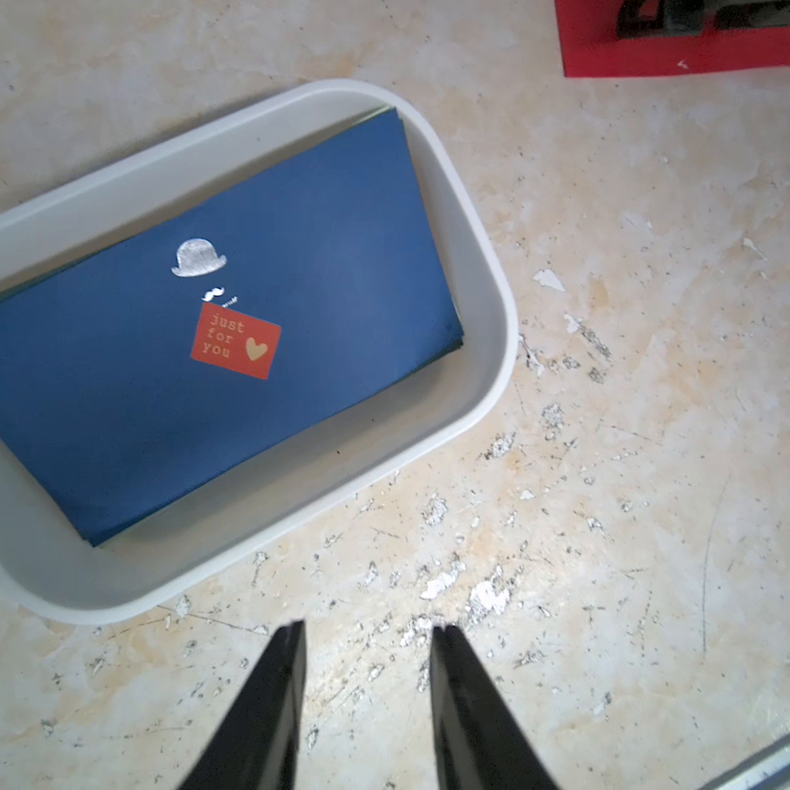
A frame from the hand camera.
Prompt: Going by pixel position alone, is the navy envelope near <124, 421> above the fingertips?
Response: Yes

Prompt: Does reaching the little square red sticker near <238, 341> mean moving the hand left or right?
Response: Left

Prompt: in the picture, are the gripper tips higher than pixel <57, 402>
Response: No

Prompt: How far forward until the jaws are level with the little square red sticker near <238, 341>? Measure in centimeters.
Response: Approximately 13.3 centimeters

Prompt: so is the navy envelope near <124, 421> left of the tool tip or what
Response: Yes

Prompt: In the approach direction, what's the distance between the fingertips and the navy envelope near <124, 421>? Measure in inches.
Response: Approximately 4.5 inches

